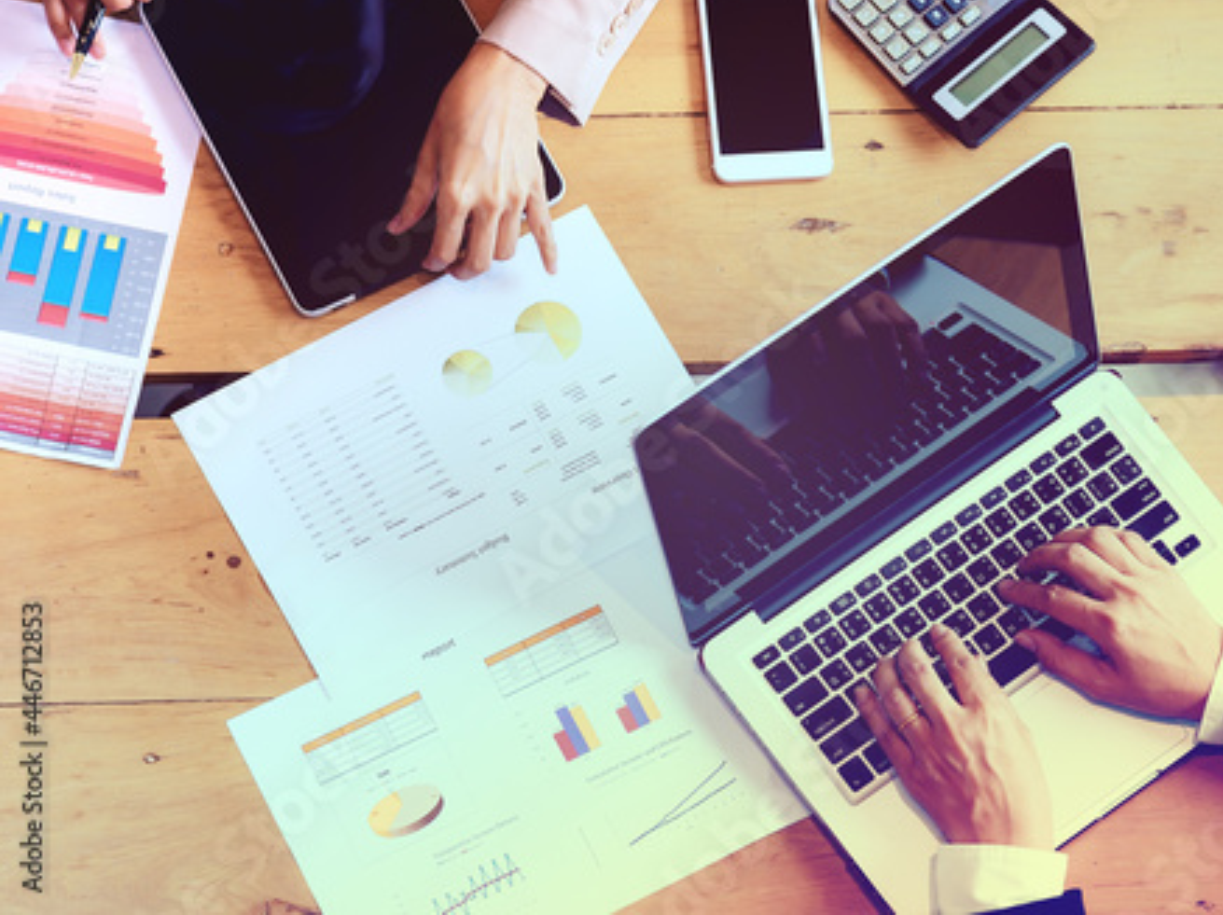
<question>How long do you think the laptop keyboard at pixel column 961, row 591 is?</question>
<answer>The longest visible dimension of the laptop keyboard at pixel column 961, row 591 is 22.1 cm.</answer>
